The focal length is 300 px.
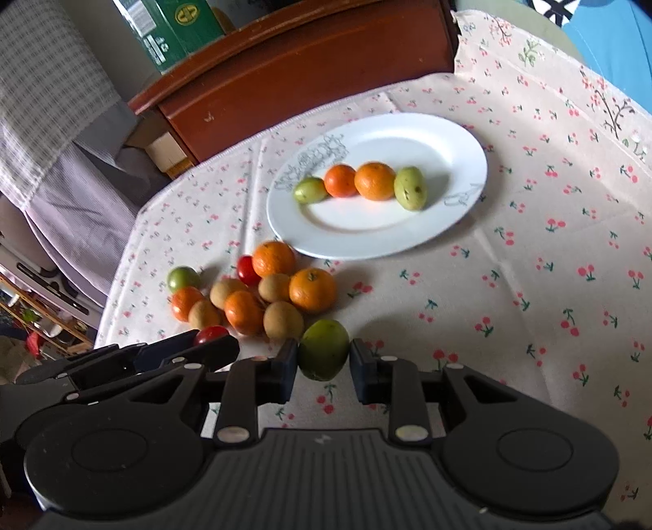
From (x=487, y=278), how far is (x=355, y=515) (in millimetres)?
175

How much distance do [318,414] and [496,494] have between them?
144 mm

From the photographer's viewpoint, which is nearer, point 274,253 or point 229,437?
point 229,437

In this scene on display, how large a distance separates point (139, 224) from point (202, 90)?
242 mm

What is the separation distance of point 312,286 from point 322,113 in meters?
0.31

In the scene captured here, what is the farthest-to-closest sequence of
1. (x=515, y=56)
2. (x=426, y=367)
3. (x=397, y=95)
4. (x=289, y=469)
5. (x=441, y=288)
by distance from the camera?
(x=397, y=95)
(x=515, y=56)
(x=441, y=288)
(x=426, y=367)
(x=289, y=469)

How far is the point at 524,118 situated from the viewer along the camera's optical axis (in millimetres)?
244

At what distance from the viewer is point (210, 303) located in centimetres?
23.8

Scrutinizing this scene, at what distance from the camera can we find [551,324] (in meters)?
0.14

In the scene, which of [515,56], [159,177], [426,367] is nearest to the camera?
[426,367]

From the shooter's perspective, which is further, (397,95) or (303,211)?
(397,95)

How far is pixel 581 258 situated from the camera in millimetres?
148

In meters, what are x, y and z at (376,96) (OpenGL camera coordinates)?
(0.077, 0.251, -0.370)

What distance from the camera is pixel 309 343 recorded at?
0.448 feet

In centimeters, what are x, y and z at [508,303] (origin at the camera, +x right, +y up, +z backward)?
(11.4, -1.8, -15.9)

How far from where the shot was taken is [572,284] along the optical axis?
0.14 meters

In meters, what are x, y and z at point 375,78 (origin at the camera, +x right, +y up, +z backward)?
(0.078, 0.279, -0.364)

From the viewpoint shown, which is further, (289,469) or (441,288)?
(441,288)

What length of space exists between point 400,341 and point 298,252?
0.12 meters

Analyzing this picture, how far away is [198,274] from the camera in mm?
294

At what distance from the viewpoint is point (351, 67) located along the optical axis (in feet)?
1.15

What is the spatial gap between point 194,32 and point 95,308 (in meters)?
0.83

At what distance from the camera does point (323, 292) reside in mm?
197
